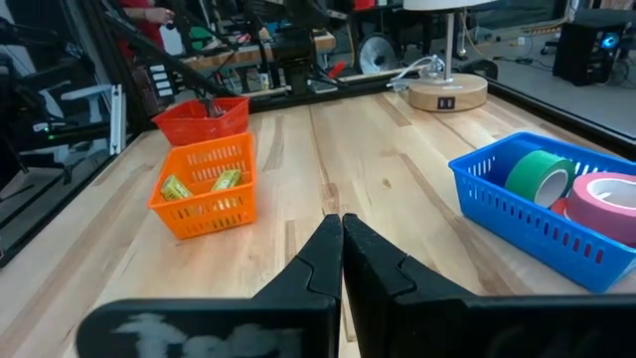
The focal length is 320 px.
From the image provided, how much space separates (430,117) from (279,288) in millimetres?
556

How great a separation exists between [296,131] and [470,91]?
1.027 ft

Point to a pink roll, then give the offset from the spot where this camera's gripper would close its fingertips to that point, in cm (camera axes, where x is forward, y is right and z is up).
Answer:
(606, 200), offset (15.1, 22.6, 0.1)

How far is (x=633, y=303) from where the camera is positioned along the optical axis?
0.04 m

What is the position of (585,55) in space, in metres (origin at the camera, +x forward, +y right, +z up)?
(2.780, 2.349, 1.078)

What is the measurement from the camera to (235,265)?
315mm

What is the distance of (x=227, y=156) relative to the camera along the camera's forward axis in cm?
46.6

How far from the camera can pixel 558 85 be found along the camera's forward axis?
2974 mm

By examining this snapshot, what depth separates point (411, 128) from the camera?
20.91 inches

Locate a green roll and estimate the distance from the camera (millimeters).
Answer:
[542,174], 273 millimeters

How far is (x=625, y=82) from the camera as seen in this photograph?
2.79m

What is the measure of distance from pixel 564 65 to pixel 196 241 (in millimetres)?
3782

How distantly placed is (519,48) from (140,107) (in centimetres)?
437.8

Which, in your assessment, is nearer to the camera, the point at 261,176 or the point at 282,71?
the point at 261,176

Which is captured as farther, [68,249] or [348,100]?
[348,100]

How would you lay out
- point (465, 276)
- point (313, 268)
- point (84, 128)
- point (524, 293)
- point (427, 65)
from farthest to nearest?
point (84, 128) > point (427, 65) > point (465, 276) > point (524, 293) > point (313, 268)

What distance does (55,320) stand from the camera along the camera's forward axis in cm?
28.4

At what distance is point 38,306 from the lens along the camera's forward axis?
0.30 meters

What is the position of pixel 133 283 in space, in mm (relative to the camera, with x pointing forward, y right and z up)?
(311, -178, -102)
